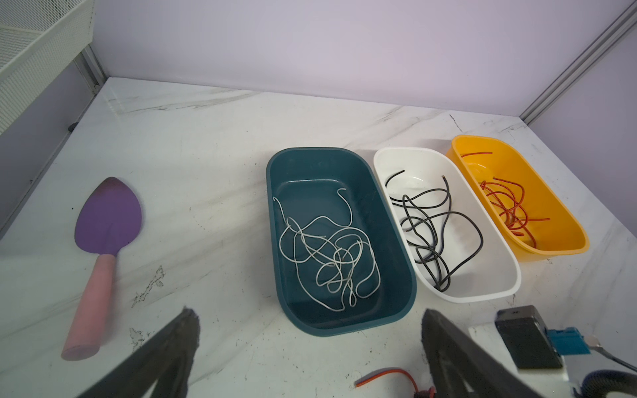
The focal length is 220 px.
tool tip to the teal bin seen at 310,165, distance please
Around 29.7cm, I'd say.

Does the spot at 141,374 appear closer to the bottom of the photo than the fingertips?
Yes.

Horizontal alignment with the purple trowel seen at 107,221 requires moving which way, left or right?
Left, I think.

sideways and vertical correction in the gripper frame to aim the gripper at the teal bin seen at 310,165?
To center the teal bin seen at 310,165 on the tool axis, the gripper moves 0.1cm to the right and 3.7cm down.

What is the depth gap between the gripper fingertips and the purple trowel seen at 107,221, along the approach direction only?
The purple trowel seen at 107,221: 19.0cm.

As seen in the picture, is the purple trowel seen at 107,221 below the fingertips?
No.

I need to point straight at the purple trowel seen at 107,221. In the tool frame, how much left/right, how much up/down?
It's 26.6cm to the left and 7.1cm down in the gripper's frame.

